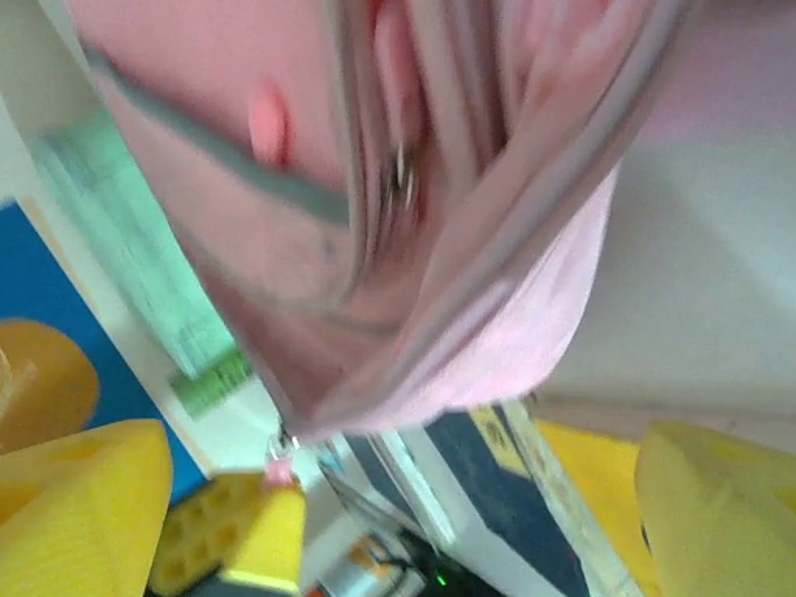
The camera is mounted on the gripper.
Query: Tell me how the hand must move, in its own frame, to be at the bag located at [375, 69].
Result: Left by 0.6 cm; up by 4.5 cm; forward by 6.1 cm.
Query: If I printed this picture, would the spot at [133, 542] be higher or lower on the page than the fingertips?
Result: Lower.
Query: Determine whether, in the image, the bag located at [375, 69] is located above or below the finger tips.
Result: Above.
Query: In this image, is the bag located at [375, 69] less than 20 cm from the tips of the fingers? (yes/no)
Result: Yes.
